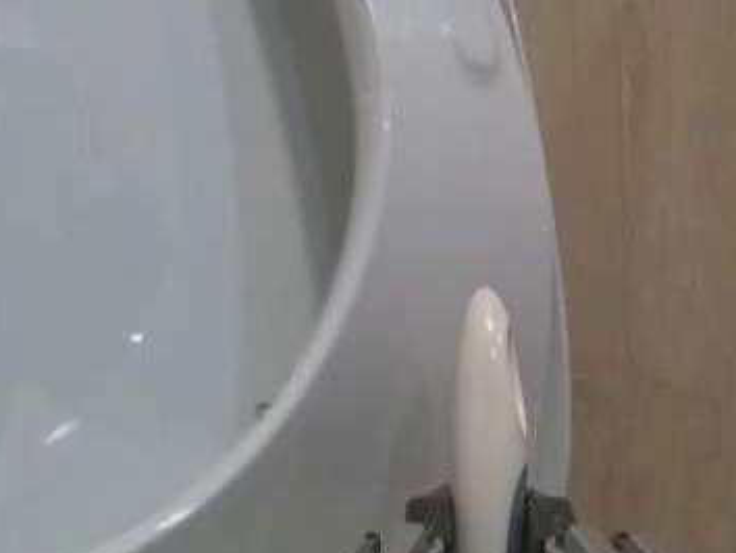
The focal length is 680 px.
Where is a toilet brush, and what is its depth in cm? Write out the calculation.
Pixel: (487, 420)
Edge pixels: (453, 441), (528, 443)
Apparent span = √((528 - 453)² + (443 - 441)²) = 75 px
True span ≈ 2.0 cm
Distance = focal length × true span / apparent span = 680 × 2.0 / 75 = 18.1 cm
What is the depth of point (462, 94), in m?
0.241
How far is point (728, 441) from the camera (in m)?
0.482
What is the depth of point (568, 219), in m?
0.583
